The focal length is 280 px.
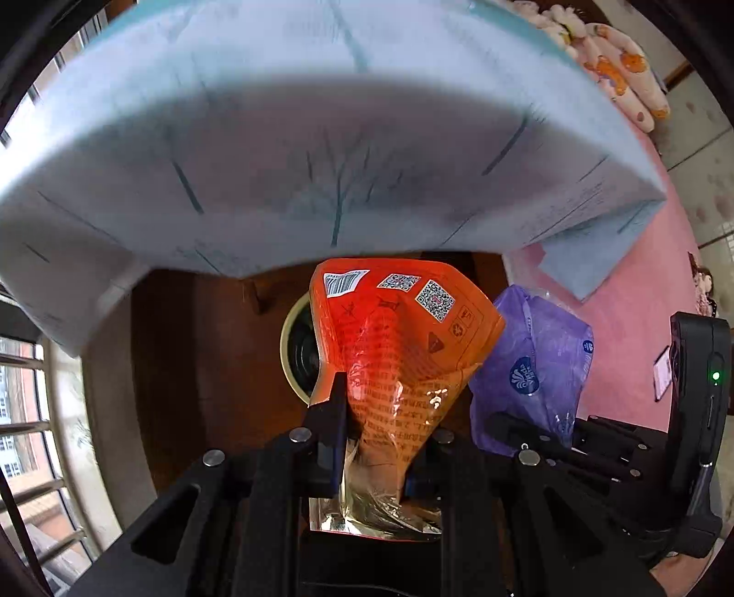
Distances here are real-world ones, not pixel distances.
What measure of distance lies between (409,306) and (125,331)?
72.4 centimetres

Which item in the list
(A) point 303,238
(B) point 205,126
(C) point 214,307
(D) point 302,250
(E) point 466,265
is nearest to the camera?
(B) point 205,126

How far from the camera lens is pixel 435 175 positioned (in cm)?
14.5

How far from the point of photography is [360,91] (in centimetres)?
8.3

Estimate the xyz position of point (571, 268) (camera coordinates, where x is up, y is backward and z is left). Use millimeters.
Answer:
(61, -329, -299)

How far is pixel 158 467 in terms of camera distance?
0.503 m

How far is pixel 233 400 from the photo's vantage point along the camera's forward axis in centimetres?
63.5

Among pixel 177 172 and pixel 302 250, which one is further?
pixel 302 250

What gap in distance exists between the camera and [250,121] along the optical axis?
0.084 metres

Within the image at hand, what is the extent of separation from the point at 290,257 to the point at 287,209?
78mm

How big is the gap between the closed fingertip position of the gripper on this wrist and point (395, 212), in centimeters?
11.8

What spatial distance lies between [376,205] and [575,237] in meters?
0.312

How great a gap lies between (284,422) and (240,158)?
2.198ft

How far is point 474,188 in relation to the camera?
16.5cm

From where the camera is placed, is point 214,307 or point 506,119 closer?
point 506,119

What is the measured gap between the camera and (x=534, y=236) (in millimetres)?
272

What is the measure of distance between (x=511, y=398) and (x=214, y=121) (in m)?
0.230

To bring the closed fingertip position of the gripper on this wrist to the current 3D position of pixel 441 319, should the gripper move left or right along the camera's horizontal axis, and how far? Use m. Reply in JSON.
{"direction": "right", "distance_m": 0.029}

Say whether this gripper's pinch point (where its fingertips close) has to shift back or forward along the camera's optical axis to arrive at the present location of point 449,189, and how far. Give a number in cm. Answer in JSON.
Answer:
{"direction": "forward", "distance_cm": 3.2}

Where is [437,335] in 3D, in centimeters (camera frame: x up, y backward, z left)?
(-0.9, -10.3, -2.7)

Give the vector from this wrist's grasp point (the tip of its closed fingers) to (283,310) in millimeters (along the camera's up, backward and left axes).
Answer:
(35, -575, 210)

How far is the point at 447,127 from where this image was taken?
0.105 m

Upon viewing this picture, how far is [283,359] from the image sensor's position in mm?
442

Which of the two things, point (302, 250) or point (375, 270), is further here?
point (302, 250)

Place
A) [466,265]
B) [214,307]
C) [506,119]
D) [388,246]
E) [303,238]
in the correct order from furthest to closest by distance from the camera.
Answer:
[466,265] > [214,307] > [388,246] > [303,238] > [506,119]

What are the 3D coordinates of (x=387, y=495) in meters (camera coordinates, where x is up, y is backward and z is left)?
(-0.061, -0.079, -0.007)

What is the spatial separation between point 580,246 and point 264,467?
424mm
